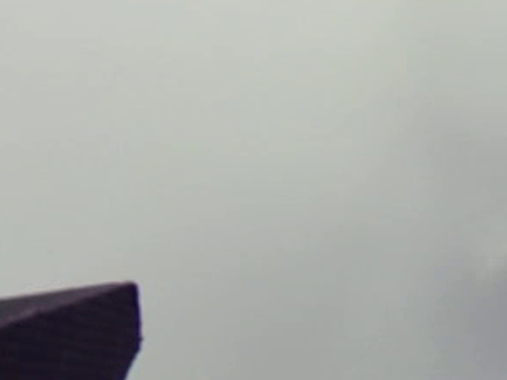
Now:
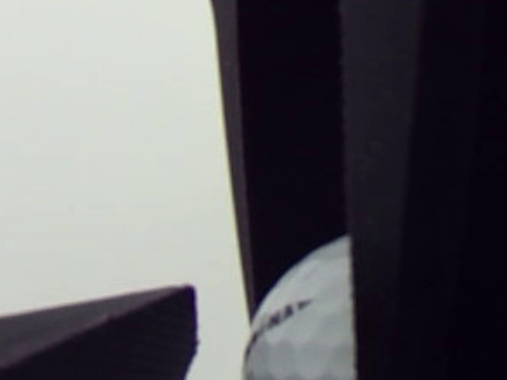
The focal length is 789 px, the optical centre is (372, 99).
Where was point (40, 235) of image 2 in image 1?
[241, 86]
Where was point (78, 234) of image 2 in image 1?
[276, 83]
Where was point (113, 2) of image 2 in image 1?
out of view
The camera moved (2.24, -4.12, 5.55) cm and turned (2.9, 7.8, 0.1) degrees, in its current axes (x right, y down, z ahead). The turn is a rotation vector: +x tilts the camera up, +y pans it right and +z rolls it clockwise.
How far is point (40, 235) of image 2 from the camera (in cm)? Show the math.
In image 1: (241, 86)
Lens distortion: too large to triangulate
Estimated depth ≈ 28.1 cm
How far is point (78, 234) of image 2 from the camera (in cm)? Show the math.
In image 1: (276, 83)
Lens distortion: too large to triangulate
Estimated depth ≈ 28.2 cm
